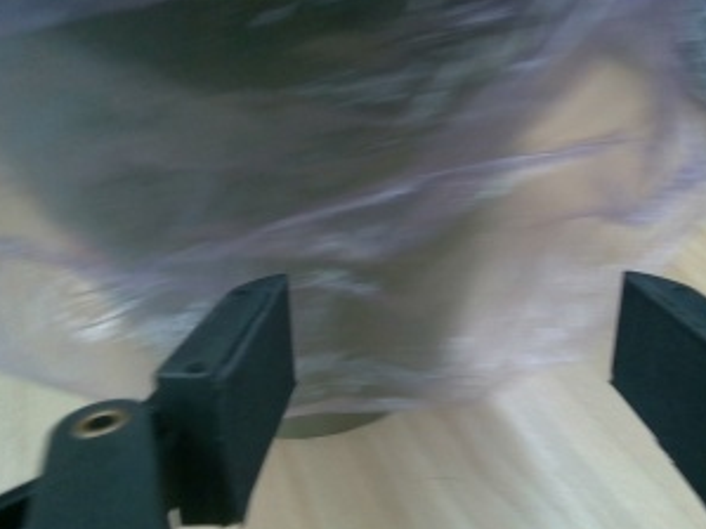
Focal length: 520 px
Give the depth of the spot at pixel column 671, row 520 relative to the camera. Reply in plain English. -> The camera sees the spot at pixel column 671, row 520 at a depth of 7.7in.
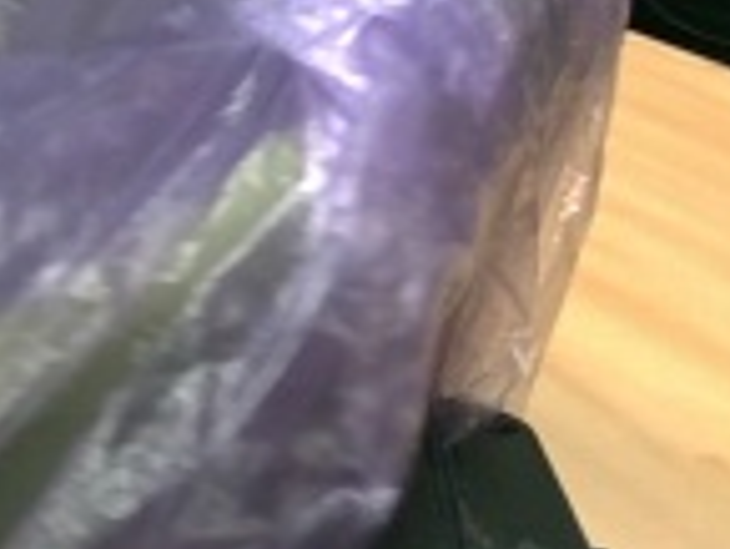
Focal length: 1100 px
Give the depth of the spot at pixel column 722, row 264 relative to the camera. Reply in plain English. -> The camera sees the spot at pixel column 722, row 264 at a depth of 14.7in.
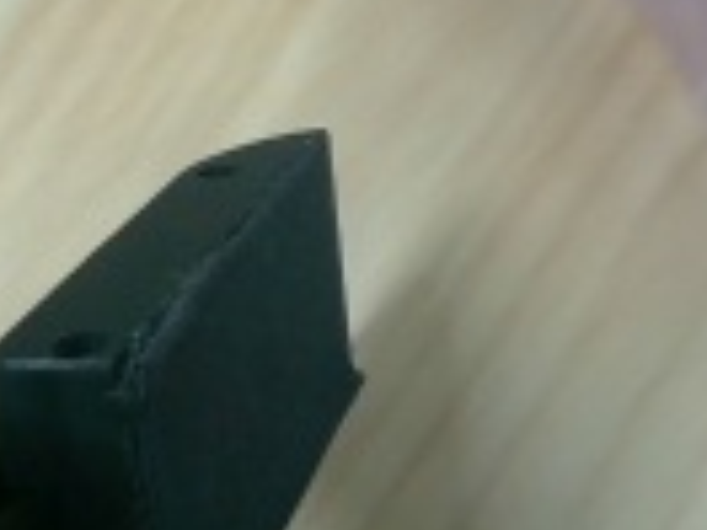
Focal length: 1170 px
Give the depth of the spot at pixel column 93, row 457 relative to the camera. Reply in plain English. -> The camera sees the spot at pixel column 93, row 457 at a depth of 2.7in.
